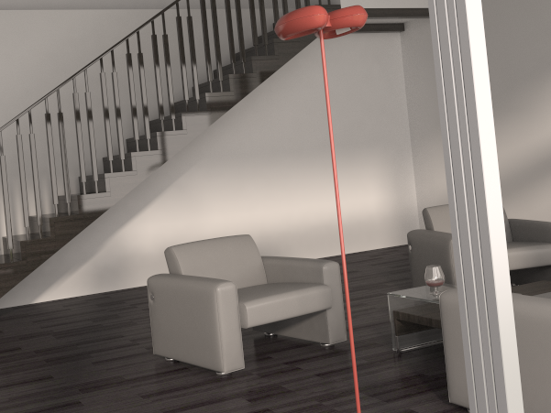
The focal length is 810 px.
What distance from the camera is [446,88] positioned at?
226cm

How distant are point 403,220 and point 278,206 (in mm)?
1792

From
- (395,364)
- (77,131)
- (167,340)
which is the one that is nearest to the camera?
(395,364)

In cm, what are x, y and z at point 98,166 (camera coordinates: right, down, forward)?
(-187, -43, 852)

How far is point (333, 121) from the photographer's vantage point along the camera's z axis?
9.86 meters

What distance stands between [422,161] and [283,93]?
6.63ft

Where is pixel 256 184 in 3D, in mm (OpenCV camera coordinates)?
(-224, -256, 9377)

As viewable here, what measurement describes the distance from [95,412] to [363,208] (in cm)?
627

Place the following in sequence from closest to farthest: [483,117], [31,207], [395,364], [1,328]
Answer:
[483,117] < [395,364] < [1,328] < [31,207]

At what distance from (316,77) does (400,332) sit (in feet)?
17.7

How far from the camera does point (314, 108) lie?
9.73 m

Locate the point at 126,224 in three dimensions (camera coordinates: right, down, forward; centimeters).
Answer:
(-159, 20, 867)

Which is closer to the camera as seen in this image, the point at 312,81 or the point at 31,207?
the point at 31,207

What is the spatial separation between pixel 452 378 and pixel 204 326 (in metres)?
1.56

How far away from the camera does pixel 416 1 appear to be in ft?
30.2

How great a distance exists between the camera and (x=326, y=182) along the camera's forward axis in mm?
9812

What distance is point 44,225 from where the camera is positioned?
24.6ft

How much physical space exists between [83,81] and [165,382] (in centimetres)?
463

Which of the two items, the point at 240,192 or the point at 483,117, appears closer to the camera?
the point at 483,117

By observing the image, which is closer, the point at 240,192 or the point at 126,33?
the point at 126,33

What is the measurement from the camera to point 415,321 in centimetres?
469

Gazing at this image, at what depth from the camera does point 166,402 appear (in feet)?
14.0

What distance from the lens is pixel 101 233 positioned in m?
8.53
